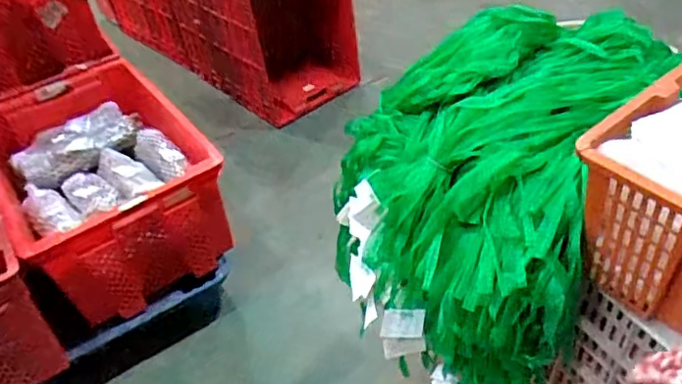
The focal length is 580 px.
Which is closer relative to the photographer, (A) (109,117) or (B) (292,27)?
(A) (109,117)

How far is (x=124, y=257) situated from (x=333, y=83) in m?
0.881

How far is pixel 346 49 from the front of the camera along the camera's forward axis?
1.739 m

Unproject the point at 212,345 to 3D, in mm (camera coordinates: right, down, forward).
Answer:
(-301, 362, 1378)

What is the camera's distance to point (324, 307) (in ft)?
4.613

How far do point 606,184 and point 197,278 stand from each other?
3.226 ft

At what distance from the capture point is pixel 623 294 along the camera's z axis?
0.637 m

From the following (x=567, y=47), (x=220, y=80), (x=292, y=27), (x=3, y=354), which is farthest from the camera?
(x=220, y=80)

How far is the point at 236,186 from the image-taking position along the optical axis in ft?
5.228

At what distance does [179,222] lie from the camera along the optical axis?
121.4 cm

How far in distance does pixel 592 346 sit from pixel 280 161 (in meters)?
1.193

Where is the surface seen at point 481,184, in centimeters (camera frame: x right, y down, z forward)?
(16.4, -0.9, 66.2)

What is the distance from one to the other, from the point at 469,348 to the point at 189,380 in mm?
834

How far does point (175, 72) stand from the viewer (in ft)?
6.497

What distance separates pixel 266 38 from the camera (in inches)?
66.94

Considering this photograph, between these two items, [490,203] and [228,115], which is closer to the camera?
[490,203]

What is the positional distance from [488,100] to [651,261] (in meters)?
0.261

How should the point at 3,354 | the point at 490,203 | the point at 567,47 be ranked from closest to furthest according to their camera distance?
the point at 490,203 < the point at 567,47 < the point at 3,354

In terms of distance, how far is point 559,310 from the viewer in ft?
2.125

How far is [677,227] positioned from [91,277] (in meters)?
1.053

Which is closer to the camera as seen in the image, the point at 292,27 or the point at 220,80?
the point at 292,27

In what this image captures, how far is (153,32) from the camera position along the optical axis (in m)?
2.146

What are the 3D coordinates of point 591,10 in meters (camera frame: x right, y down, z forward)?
(0.989, -0.719, 2.220)
